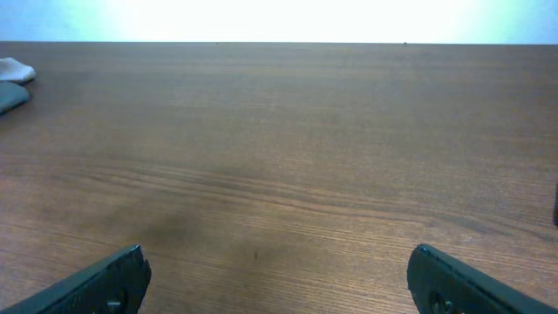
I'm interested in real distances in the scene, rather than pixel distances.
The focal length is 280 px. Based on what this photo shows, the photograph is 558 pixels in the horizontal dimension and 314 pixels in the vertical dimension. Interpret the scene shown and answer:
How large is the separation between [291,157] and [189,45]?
1.407 feet

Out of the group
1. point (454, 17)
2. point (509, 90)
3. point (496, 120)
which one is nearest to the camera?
point (496, 120)

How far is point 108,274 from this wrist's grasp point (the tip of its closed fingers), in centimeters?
4.9

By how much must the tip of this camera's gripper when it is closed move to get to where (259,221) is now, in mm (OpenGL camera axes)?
(-16, -28, -180)

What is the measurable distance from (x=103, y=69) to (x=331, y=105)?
0.468 metres

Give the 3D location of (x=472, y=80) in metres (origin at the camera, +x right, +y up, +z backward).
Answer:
(0.302, 0.116, -0.433)

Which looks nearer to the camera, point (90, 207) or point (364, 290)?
point (364, 290)

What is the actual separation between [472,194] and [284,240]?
0.193m

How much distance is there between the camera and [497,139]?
0.333 meters

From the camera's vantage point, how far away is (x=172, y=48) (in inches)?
24.23

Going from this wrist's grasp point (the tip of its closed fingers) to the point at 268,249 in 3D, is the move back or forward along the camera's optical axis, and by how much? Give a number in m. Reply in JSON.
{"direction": "forward", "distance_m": 0.158}

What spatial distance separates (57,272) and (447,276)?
307 millimetres

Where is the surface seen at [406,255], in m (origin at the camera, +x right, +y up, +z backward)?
(0.111, -0.084, -0.239)

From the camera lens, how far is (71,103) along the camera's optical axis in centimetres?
47.4

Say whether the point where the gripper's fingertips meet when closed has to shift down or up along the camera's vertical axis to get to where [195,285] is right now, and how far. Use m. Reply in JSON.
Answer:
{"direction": "down", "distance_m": 0.073}

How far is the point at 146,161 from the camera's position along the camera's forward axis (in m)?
0.351

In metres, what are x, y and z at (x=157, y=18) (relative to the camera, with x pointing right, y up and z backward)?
(-0.261, 0.301, -0.616)

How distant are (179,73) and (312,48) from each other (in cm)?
26.2

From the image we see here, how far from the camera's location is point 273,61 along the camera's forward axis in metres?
0.531

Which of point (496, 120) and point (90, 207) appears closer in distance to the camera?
point (90, 207)

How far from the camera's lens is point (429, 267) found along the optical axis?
83 mm

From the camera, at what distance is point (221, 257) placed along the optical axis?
25.0cm

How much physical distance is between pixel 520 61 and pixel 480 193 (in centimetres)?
33.5

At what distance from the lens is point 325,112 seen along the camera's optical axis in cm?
40.0

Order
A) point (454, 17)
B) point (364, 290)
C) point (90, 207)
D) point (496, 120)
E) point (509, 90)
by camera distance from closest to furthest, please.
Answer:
point (364, 290), point (90, 207), point (496, 120), point (509, 90), point (454, 17)

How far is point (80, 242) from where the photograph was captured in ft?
0.895

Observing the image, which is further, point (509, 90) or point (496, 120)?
point (509, 90)
